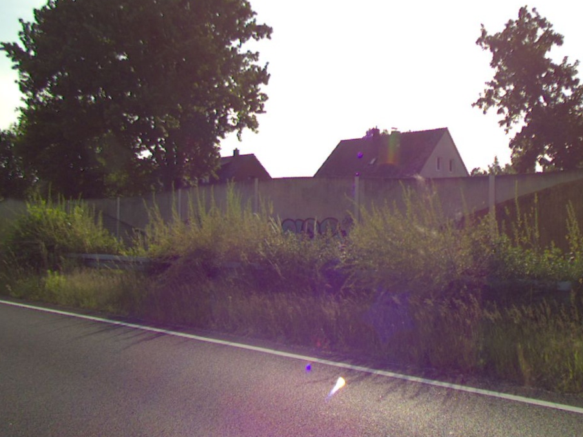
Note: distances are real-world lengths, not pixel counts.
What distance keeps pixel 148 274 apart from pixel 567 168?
55.1 feet

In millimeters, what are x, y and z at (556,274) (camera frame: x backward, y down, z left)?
(-7903, 682, -3347)

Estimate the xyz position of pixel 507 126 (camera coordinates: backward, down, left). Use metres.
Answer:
(-22.86, -3.23, -7.87)

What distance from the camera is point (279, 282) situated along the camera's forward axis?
1090cm

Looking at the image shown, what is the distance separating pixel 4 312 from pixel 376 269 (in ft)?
21.6

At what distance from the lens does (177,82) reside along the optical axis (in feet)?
122

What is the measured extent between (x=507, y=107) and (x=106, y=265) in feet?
53.7

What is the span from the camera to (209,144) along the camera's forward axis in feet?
133

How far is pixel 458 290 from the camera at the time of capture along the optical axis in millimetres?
8376

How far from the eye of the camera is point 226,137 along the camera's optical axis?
4226 cm

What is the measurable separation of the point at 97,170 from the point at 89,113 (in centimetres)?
972

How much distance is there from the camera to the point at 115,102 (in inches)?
1601

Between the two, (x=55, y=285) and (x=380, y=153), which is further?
(x=380, y=153)

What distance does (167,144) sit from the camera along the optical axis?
44589mm

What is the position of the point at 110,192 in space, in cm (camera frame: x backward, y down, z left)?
(-4490, -173, 1226)

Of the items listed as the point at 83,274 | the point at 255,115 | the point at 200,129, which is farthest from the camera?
the point at 255,115

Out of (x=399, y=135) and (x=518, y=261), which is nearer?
(x=518, y=261)

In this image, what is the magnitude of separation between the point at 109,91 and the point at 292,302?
31654 mm

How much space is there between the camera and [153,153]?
43.3 meters

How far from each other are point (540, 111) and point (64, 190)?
37903mm

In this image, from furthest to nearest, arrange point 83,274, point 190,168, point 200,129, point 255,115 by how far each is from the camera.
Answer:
point 255,115 > point 190,168 > point 200,129 > point 83,274

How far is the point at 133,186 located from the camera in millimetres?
43006

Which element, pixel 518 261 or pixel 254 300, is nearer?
pixel 518 261
